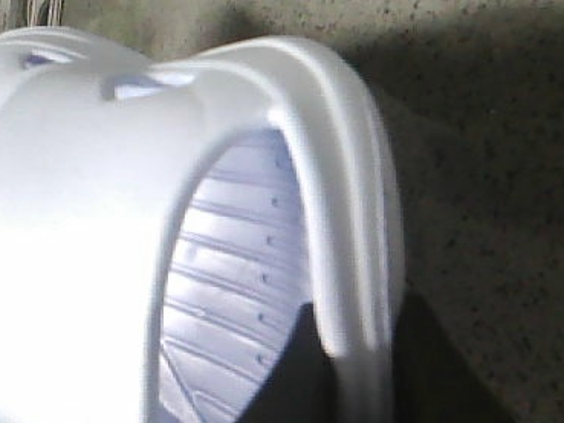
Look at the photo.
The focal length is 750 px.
**From where this photo was taken, how far away is the point at (22,104)? Answer in cm.**
16.1 cm

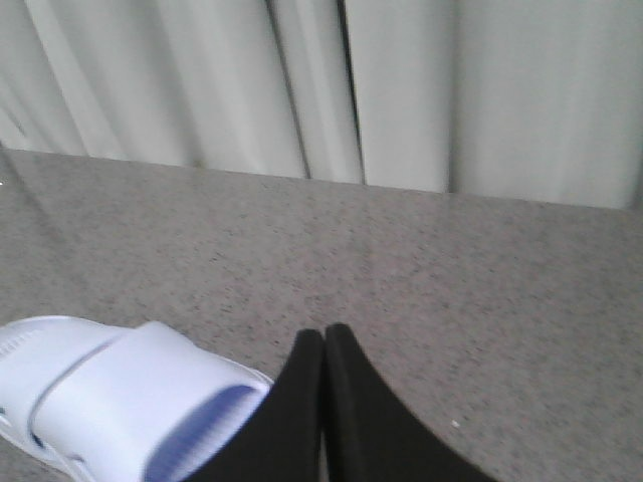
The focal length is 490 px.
**From where this photo was taken, how far away is the point at (4,62)? Answer in cm.**
69.5 cm

